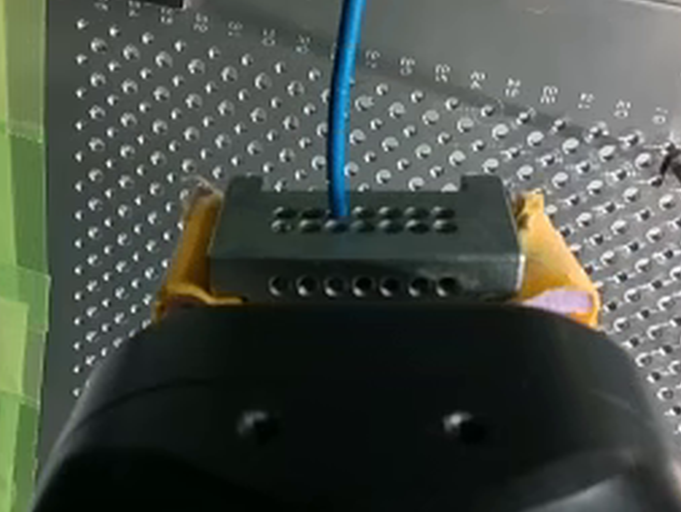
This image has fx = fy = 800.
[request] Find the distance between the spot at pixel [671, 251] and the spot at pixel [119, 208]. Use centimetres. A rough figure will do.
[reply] 34 cm
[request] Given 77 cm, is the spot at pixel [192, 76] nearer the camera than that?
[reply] yes
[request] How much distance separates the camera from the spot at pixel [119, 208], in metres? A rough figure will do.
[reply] 0.52 m
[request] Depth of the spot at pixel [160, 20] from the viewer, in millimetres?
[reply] 469 mm
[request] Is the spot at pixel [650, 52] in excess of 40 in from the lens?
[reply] no
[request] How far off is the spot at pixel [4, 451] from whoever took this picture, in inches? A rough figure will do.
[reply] 25 in
